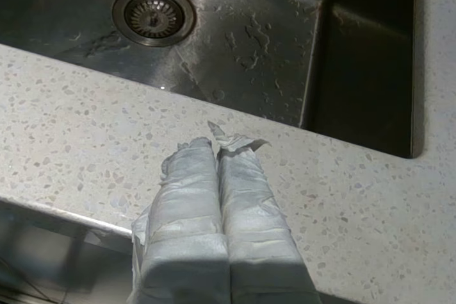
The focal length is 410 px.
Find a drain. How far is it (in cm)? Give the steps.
Position in the image: (153, 12)
Opposite edges: (113, 15), (194, 15)
Size in the image = 194 − 113 = 81 px
True size ≈ 11.6 cm
Depth = focal length × true size ÷ size in the image = 410 × 11.6 ÷ 81 = 58.7 cm
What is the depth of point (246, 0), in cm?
61.6
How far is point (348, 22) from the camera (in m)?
0.513
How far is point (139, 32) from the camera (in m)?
0.572
